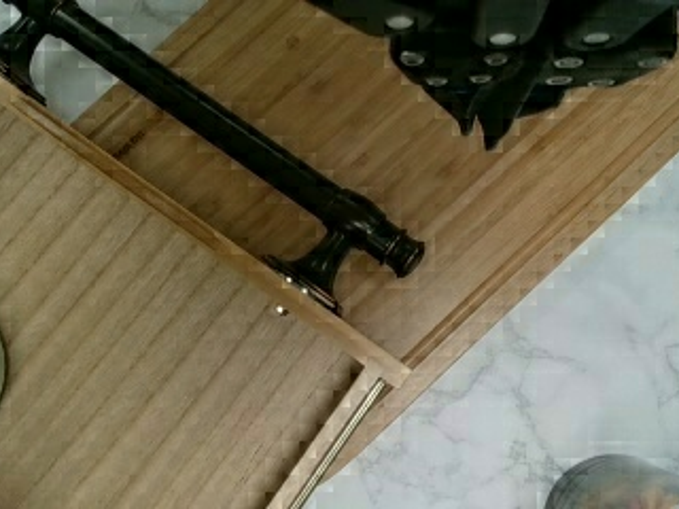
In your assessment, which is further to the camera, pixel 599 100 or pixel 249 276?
pixel 599 100

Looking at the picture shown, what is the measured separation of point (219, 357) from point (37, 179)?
0.174 meters

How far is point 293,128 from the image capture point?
0.450 m

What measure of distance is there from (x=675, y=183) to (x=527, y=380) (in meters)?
0.169

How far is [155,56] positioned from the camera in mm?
460

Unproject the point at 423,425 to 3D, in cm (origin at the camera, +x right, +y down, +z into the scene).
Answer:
(5.6, 11.4, 43.6)

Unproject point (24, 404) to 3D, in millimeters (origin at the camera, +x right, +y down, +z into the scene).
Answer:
(-204, 97, 430)

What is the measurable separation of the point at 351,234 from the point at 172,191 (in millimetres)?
152

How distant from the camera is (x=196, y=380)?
42.6cm

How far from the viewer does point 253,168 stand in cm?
37.4

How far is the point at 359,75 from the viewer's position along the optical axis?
45.2 cm

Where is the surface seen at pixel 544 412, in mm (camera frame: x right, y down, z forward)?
(135, 104, 432)

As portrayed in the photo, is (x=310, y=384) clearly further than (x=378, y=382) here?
Yes

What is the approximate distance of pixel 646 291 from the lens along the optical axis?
1.435ft

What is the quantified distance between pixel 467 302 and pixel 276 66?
0.683 feet

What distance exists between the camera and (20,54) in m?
0.378

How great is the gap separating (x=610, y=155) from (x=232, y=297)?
0.268m

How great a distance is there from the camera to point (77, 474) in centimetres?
42.3

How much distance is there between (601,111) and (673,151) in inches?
2.11

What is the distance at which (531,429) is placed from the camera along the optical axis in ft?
1.416

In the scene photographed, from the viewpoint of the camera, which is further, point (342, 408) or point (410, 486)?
point (410, 486)
